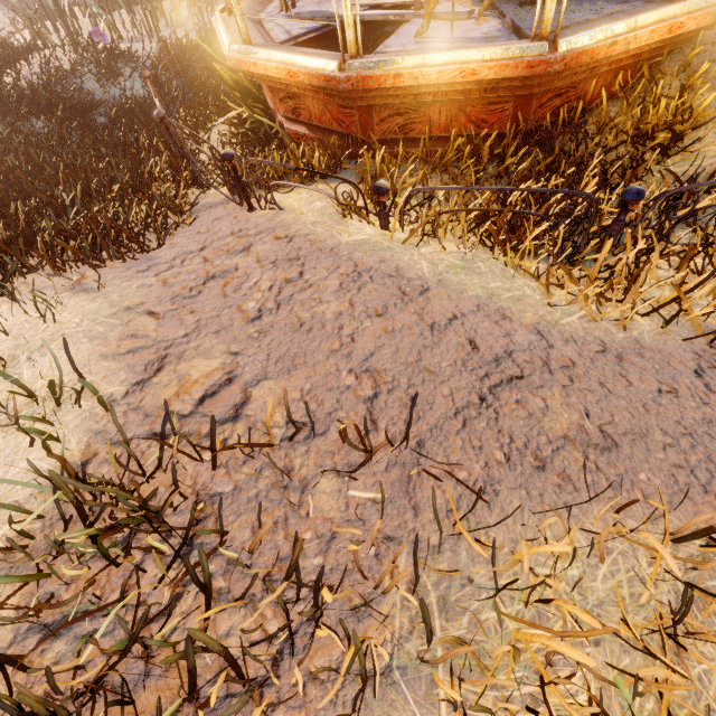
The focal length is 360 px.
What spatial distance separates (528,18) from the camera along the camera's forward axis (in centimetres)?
414

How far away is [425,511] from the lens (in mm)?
1699

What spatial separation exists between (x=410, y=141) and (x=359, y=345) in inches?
144

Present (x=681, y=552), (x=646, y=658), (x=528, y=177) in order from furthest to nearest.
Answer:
(x=528, y=177) → (x=681, y=552) → (x=646, y=658)

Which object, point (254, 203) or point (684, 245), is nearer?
point (684, 245)

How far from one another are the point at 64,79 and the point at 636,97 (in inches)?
443

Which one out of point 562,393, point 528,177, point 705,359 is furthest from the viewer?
point 528,177

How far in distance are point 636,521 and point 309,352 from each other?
1.93 metres

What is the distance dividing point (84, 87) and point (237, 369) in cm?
990

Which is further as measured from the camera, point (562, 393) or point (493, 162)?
point (493, 162)

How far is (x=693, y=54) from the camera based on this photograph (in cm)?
378

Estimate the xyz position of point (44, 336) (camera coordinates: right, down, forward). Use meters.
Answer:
(-2.40, -0.17, 2.74)

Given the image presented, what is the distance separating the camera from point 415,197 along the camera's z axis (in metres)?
3.97

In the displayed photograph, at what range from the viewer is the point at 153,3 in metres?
11.1

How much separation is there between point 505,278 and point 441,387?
150cm

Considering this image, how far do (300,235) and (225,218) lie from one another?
164cm

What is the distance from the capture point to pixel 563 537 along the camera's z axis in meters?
1.50

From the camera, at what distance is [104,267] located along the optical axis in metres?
3.54

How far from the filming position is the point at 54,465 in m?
1.98

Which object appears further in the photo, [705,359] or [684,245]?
[684,245]

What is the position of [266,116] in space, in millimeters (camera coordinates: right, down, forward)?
(-1572, -4156, 6172)

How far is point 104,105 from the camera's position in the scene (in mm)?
7949

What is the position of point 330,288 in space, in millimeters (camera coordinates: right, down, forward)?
(-215, -548, 2807)
